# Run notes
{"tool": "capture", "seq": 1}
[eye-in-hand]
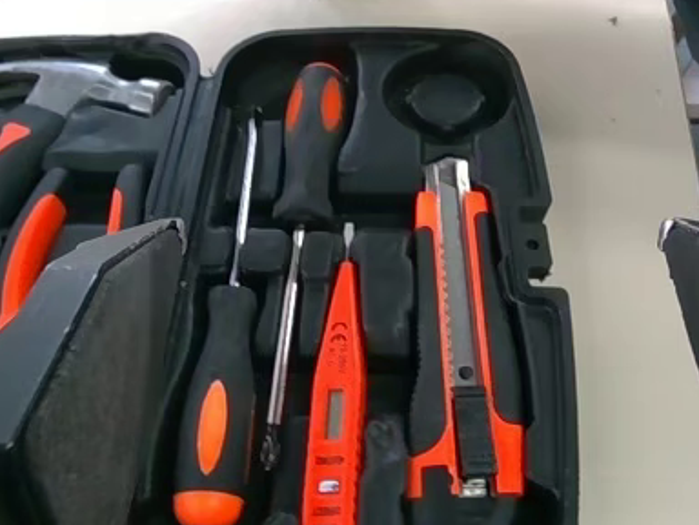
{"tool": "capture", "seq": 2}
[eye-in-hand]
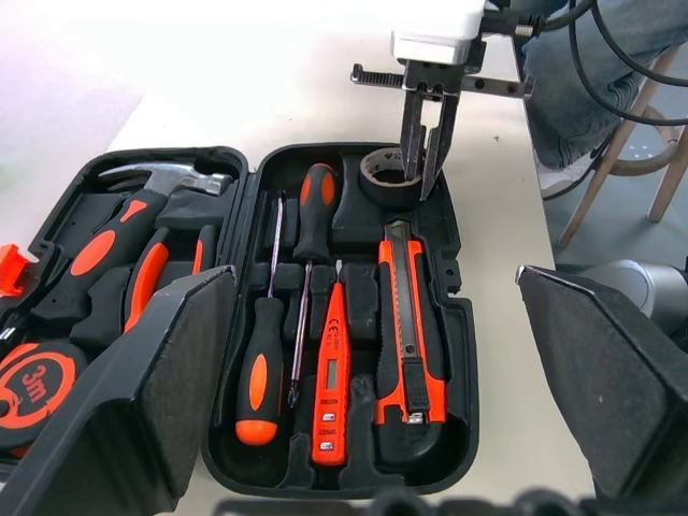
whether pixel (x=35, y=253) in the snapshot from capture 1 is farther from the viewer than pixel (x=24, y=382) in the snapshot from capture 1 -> yes
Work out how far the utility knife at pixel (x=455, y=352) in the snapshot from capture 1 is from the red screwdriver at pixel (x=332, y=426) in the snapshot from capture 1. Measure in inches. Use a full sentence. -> Going straight from the utility knife at pixel (x=455, y=352) in the snapshot from capture 1 to the red screwdriver at pixel (x=332, y=426) in the snapshot from capture 1 covers 1.8 inches.
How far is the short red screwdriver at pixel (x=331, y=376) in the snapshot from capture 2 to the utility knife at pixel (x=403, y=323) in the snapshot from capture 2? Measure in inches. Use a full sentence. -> The straight-line distance between the short red screwdriver at pixel (x=331, y=376) in the snapshot from capture 2 and the utility knife at pixel (x=403, y=323) in the snapshot from capture 2 is 1.9 inches.
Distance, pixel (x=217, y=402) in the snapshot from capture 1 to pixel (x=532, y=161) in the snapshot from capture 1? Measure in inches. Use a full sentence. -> The real-world distance between pixel (x=217, y=402) in the snapshot from capture 1 and pixel (x=532, y=161) in the snapshot from capture 1 is approximately 5.7 inches.
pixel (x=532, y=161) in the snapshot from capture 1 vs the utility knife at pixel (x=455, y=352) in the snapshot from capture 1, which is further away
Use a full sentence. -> Measured from the camera, the farther of pixel (x=532, y=161) in the snapshot from capture 1 and the utility knife at pixel (x=455, y=352) in the snapshot from capture 1 is pixel (x=532, y=161) in the snapshot from capture 1.
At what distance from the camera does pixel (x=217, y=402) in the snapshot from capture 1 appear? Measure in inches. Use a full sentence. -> The depth of pixel (x=217, y=402) in the snapshot from capture 1 is 9.0 inches.
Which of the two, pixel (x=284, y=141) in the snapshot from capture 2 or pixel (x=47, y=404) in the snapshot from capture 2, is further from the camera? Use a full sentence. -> Checking pixel (x=284, y=141) in the snapshot from capture 2 against pixel (x=47, y=404) in the snapshot from capture 2, the farther from the camera turns out to be pixel (x=284, y=141) in the snapshot from capture 2.
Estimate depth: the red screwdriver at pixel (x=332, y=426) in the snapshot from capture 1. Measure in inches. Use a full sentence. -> The distance from the camera to the red screwdriver at pixel (x=332, y=426) in the snapshot from capture 1 is 8.9 inches.
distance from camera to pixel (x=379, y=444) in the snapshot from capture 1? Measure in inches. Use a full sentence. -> The scene depth at pixel (x=379, y=444) in the snapshot from capture 1 is 8.9 inches.
